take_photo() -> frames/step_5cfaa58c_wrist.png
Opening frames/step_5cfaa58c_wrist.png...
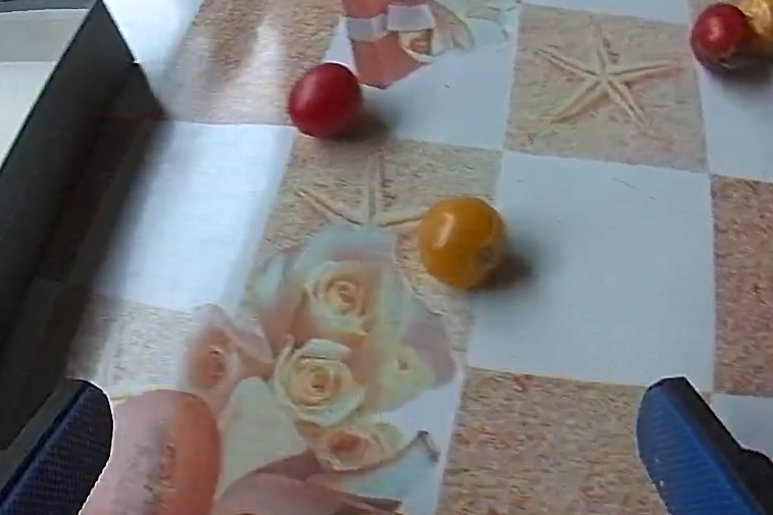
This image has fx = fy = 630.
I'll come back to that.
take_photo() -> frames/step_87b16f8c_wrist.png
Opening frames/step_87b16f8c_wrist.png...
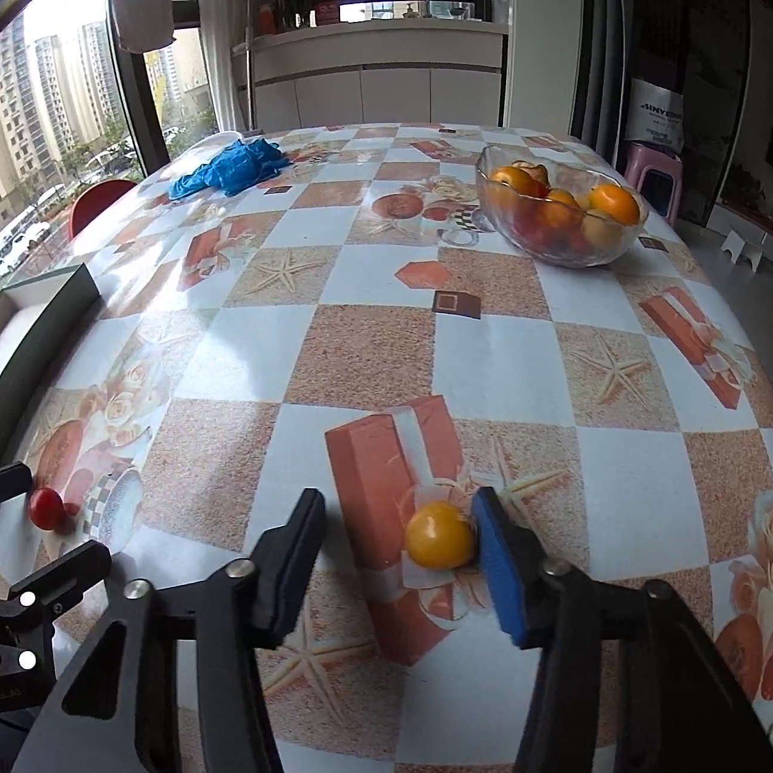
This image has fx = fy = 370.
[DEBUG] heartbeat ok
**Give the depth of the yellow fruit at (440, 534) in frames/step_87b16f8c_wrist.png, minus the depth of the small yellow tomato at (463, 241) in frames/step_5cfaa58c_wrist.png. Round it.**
-5 centimetres

